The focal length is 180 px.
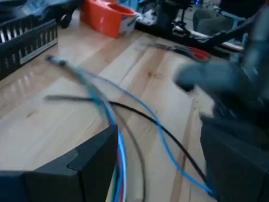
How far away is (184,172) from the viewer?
0.202 m

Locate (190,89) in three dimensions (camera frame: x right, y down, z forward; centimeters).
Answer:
(4.9, -1.0, 15.8)

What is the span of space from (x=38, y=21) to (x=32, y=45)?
11.9 cm

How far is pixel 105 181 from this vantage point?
0.081 m

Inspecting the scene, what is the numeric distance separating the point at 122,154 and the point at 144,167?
0.091 feet

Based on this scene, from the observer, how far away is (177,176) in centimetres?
19.8

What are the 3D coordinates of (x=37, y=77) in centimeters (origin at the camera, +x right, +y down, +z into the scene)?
(-14.9, -3.7, 28.4)

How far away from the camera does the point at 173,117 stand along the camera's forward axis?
0.272m

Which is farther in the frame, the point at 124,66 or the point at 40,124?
the point at 124,66

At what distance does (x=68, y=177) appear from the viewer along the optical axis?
0.164 ft

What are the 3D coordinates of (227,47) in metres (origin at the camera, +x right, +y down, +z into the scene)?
(0.269, -0.152, 0.510)

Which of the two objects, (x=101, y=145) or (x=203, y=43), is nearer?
(x=101, y=145)

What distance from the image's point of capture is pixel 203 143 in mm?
98

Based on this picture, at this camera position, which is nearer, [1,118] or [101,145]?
[101,145]

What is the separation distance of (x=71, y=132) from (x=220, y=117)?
0.534 ft

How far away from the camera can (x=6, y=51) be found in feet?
0.850

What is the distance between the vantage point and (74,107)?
0.816 feet

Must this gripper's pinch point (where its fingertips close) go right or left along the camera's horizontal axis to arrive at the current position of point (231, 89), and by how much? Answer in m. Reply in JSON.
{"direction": "right", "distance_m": 0.044}

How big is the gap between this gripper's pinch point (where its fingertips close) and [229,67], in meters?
0.060

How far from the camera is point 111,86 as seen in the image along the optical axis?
0.301 meters

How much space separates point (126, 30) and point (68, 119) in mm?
324

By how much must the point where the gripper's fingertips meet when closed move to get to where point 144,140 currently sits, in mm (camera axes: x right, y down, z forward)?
(-2, 30, 118)

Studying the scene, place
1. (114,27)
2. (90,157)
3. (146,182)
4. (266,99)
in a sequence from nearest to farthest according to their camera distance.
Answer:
1. (90,157)
2. (266,99)
3. (146,182)
4. (114,27)

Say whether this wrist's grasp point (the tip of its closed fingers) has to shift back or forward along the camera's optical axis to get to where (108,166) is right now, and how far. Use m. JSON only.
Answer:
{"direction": "back", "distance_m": 0.023}

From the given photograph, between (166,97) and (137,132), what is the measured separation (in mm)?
100

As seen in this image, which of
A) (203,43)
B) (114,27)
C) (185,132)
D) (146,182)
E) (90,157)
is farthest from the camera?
(203,43)

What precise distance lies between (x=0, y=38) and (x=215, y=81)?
13.44 inches
